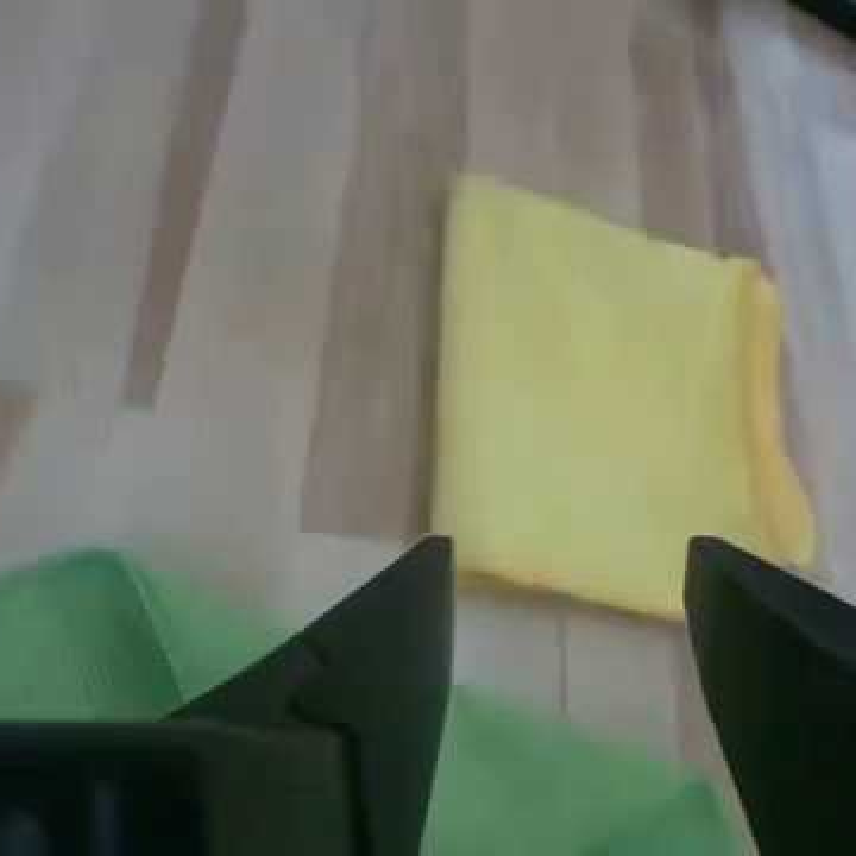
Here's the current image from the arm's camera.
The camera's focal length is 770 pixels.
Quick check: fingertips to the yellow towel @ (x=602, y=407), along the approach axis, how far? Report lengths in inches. 7.0 inches more.
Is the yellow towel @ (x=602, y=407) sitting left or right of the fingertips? My answer: right.
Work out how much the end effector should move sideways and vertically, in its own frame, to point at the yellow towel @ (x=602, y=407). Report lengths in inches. It's 1.1 inches right and 1.5 inches down in the gripper's frame.
